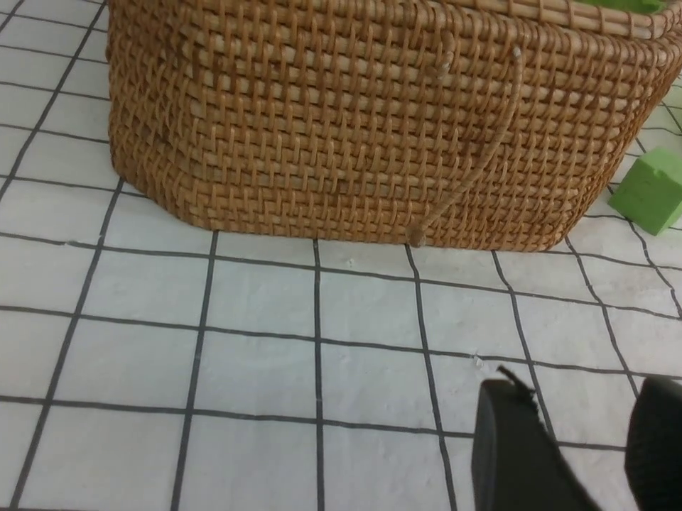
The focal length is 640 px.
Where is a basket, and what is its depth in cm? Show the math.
Location: (384, 121)
Edges: (109, 125), (641, 125)
Size in the image = 641 − 109 = 532 px
Actual size ≈ 25.3 cm
Depth = focal length × actual size ÷ size in the image = 640 × 25.3 ÷ 532 = 30.4 cm
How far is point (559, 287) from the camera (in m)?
0.337
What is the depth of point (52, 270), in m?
0.271
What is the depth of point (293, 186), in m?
0.296
